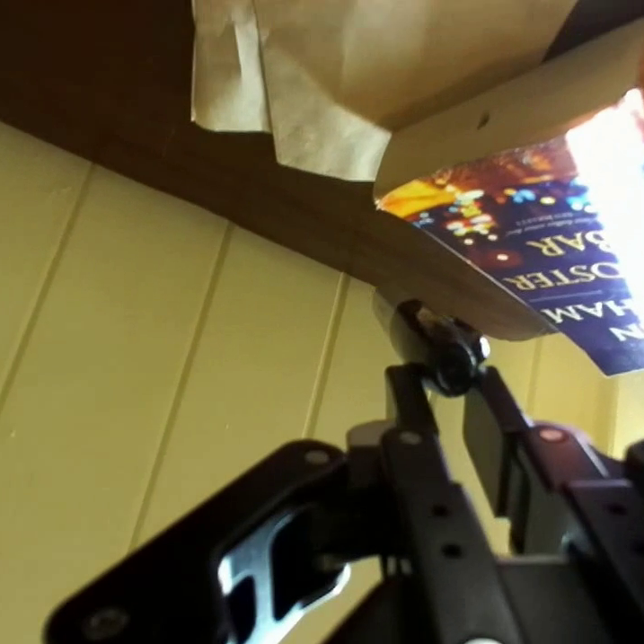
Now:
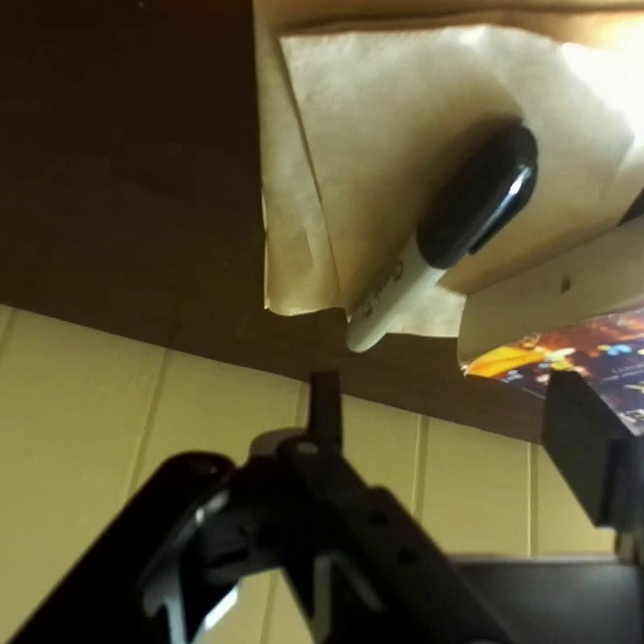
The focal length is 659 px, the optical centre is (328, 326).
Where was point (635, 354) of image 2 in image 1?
[538, 203]
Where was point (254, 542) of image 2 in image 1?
on the gripper
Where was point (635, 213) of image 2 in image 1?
[561, 47]
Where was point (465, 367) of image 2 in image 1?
[378, 202]
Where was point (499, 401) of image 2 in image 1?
[414, 263]
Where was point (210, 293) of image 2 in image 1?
[137, 98]
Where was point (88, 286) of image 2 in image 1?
[8, 72]
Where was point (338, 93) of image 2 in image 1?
out of view
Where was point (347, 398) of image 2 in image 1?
[272, 247]
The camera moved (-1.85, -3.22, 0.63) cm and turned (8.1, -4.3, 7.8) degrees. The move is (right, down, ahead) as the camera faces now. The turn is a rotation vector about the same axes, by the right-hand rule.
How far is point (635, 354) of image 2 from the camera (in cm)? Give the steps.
Match in image 1: (538, 203)
Lens distortion: small
Corrected for the turn = (538, 203) rotated by (-8.1, 4.3, -7.8) degrees = (576, 265)
Shift in y = 265 − 354 = -89 px
Pixels from centre = 265 − 326 = -61 px
Depth = (focal length × move down − pixels from centre × move ahead) / shift = (659 × (-3.22) − (-61) × 0.63) / (-89) = (-2121.98 − (-38.43)) / (-89) = -2083.55 / (-89) = 23.4 cm
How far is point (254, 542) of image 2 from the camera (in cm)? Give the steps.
Match in image 1: it moves with the camera, so can't triangulate
Estimated depth ≈ 11.6 cm
